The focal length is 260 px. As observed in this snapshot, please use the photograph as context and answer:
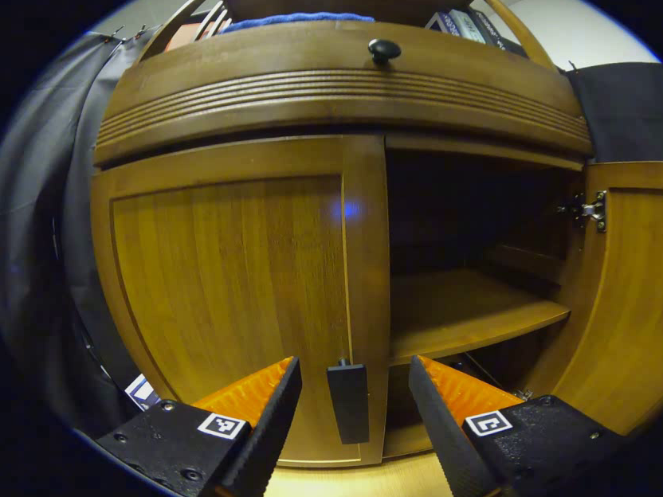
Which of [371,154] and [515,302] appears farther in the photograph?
[515,302]

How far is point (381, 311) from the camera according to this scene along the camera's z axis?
189 millimetres

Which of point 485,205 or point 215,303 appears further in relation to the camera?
point 485,205

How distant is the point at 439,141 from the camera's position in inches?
6.29

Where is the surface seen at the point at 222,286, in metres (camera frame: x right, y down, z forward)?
(-0.084, 0.033, 0.181)

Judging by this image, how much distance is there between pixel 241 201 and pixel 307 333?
12.5cm

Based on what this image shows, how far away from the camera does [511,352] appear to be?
1.121 ft

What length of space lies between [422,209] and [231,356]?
0.409 meters

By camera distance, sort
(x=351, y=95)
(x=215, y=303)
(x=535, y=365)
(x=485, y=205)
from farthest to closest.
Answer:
(x=485, y=205), (x=535, y=365), (x=215, y=303), (x=351, y=95)

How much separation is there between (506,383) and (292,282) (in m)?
0.481

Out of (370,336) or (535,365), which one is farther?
(535,365)

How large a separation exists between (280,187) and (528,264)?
34.9cm

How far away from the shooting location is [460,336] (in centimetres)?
22.3

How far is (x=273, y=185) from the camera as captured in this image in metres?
0.162

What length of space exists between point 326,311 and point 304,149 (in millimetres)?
133

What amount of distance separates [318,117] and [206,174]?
8.8 cm

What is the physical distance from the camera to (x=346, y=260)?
17.8 centimetres

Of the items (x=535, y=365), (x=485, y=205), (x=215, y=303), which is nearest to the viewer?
(x=215, y=303)

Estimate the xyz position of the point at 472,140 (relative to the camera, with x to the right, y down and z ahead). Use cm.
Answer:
(10.7, -9.5, 15.9)

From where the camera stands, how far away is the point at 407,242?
1.545 ft

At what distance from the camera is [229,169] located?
15.6 cm

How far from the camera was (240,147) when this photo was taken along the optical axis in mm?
150

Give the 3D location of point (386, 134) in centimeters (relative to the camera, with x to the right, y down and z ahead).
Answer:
(3.7, -9.0, 15.8)
